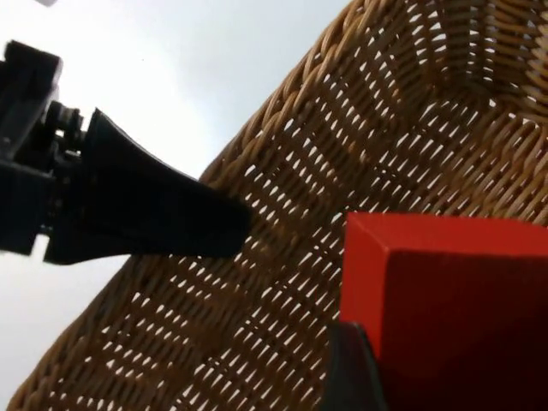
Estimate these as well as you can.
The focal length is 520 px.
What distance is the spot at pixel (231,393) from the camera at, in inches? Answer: About 10.5 inches.
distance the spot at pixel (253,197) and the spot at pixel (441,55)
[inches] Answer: About 4.7 inches.
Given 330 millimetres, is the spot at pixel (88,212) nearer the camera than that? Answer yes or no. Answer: Yes.
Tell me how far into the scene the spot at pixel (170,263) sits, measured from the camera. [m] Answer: About 0.229 metres.
